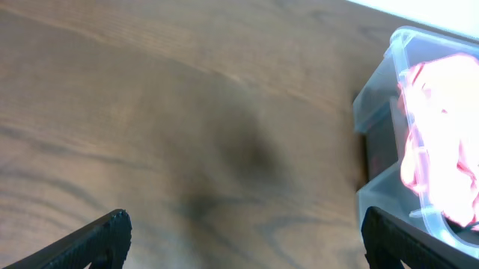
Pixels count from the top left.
<question>Do we move right or left to line up with the pink garment located at (441, 134)? Return JSON.</question>
<answer>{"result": "right"}</answer>
<question>Measured only along the gripper's pointing direction, how far away from the fingertips is the pink garment located at (441, 134) in mm? Return JSON.</question>
<answer>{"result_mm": 151}</answer>
<question>For alignment with the container located at (374, 112), what lateral step should the arm take in mm? Return JSON. Positive means right.</question>
<answer>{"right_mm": 185}</answer>
<question>How deep is the container located at (374, 112) relative to the fingertips, in the gripper's pointing direction in mm? Return JSON.</question>
<answer>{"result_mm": 246}</answer>
